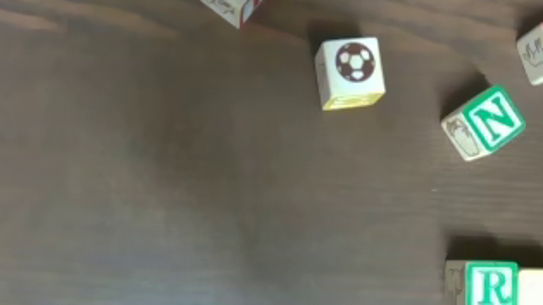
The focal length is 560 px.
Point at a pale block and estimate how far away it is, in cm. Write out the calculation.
Location: (347, 59)
Endpoints: (345, 40), (354, 105)
Span in pixels = √((354 − 345)² + (105 − 40)²) = 66 px
Physical span ≈ 3.4 cm
Distance from the camera = focal length × physical span / span in pixels = 560 × 3.4 / 66 = 28.8 cm
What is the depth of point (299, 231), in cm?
31.5
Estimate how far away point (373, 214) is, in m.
0.32
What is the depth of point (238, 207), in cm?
31.0
